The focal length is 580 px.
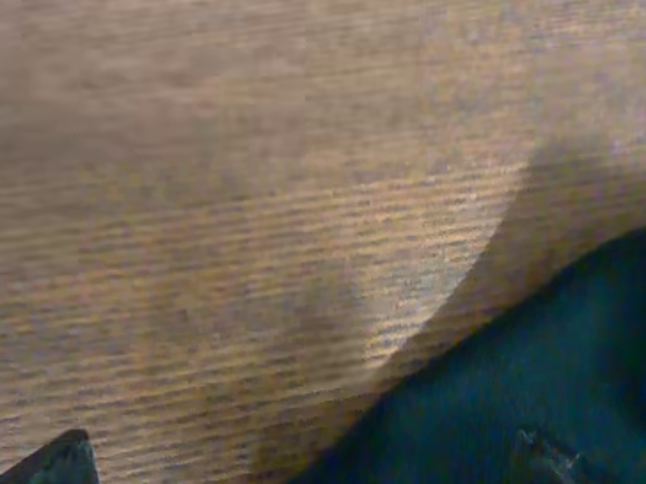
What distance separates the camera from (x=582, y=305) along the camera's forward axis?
0.123 meters

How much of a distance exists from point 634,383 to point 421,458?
4.9 centimetres

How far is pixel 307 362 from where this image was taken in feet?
0.383

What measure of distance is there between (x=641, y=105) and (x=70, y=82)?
0.410 feet

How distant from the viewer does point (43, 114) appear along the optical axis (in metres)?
0.113

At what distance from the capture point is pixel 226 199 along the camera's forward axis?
11.7 centimetres

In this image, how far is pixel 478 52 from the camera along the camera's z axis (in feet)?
0.422

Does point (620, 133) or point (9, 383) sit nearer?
point (9, 383)

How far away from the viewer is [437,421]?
0.117 meters

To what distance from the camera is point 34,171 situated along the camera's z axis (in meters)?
0.112

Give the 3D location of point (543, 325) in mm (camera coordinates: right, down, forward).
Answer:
(46, 18, 122)

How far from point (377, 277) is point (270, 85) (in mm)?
46

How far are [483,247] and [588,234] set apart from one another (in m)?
0.025

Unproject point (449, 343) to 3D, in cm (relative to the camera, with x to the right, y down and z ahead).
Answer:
(2.7, 2.1, 12.2)

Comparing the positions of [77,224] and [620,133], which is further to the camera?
[620,133]

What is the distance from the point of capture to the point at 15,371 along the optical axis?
10.8 centimetres

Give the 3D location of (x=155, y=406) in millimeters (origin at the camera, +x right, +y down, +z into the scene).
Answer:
(-33, 32, 111)

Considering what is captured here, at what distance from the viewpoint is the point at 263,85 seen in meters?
0.120

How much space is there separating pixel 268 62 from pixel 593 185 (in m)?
0.076

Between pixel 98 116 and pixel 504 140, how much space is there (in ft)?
0.281
